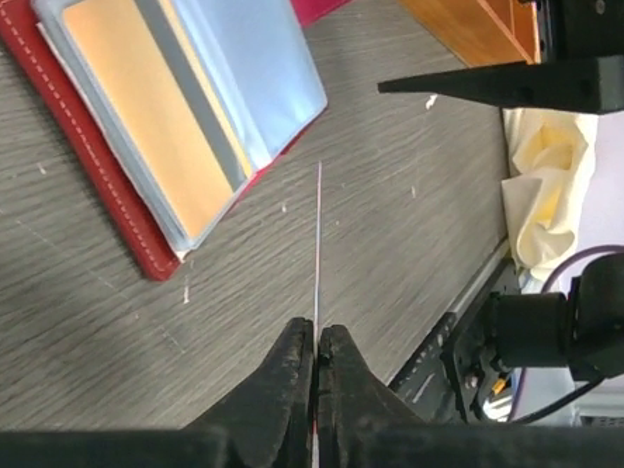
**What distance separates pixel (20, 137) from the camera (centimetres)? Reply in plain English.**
The z-distance from the camera to pixel (20, 137) is 19 cm.

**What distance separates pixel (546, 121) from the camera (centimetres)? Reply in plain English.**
The z-distance from the camera to pixel (546, 121) is 63 cm.

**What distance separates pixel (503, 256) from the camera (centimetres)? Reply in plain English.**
The z-distance from the camera to pixel (503, 256) is 60 cm.

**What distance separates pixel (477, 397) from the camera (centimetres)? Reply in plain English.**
The z-distance from the camera to pixel (477, 397) is 47 cm.

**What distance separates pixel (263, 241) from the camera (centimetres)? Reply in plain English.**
The z-distance from the camera to pixel (263, 241) is 28 cm.

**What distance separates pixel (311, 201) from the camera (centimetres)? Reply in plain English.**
The z-distance from the camera to pixel (311, 201) is 32 cm.

